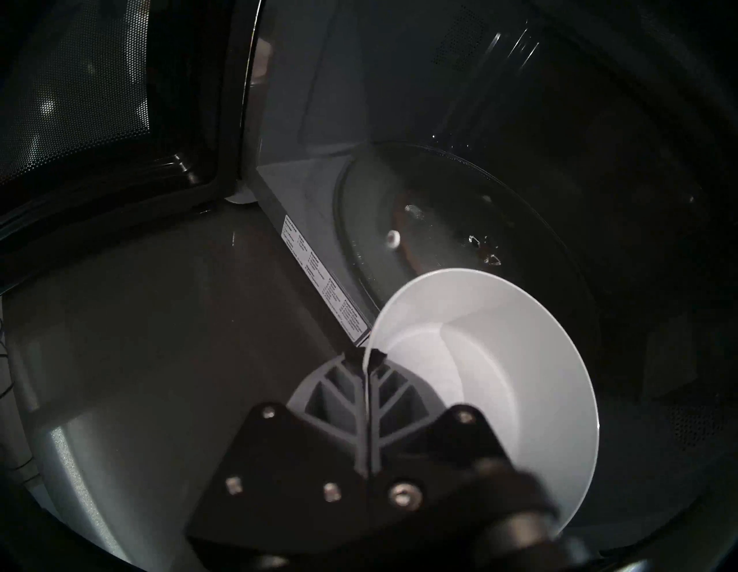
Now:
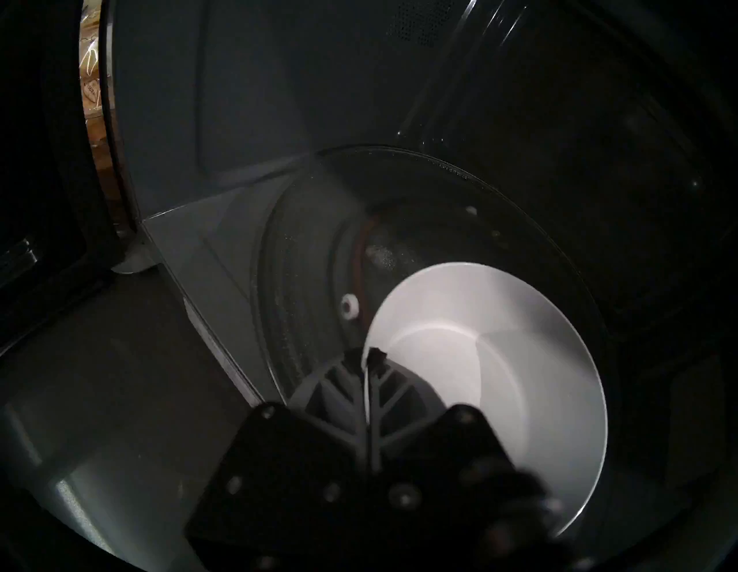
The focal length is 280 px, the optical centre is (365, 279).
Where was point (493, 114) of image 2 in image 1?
[509, 126]
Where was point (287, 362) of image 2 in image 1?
[353, 258]
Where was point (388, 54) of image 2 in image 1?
[430, 75]
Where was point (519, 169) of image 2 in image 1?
[527, 171]
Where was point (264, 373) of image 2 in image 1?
[336, 265]
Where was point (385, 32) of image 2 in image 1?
[430, 59]
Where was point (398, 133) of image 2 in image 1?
[433, 136]
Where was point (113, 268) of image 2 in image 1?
[226, 198]
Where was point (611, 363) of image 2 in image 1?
[596, 327]
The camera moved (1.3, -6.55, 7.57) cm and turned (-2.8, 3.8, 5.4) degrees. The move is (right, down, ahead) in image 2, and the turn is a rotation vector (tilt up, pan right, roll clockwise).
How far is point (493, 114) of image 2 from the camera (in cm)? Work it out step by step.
In image 1: (509, 126)
Lens distortion: too large to triangulate
Depth ≈ 29.6 cm
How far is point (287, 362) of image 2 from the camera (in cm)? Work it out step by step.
In image 1: (353, 258)
Lens distortion: small
Corrected for the turn = (353, 258) rotated by (2.8, -3.8, -5.4) degrees = (332, 246)
Disparity in y = 246 - 362 = -116 px
Pixels from centre = 246 - 279 = -33 px
Depth = (focal length · move down - pixels from centre · move ahead) / disparity = (280 · (-6.55) - (-33) · 7.57) / (-116) = (-1834 - (-249.81)) / (-116) = -1584.19 / (-116) = 13.7 cm
